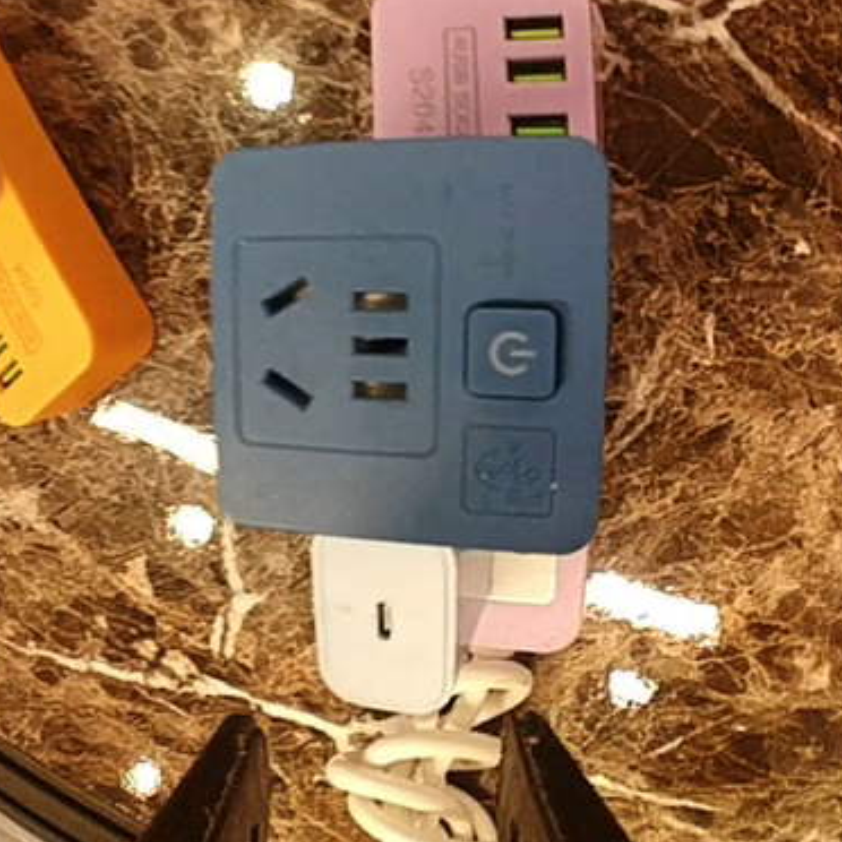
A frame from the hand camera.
> the dark blue socket cube near column 413, row 286 how wide
(A) 1 cm (B) 2 cm (C) 6 cm (D) 3 cm
(C)
> Along the viewing direction, how far away is the dark blue socket cube near column 413, row 286?
(A) 5 cm (B) 11 cm (C) 3 cm
(B)
